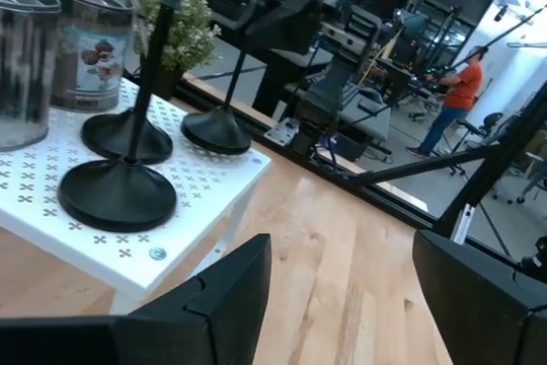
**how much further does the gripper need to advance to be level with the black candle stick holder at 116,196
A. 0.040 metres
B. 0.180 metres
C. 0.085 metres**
C

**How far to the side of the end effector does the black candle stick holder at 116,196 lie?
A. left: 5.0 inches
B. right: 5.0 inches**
A

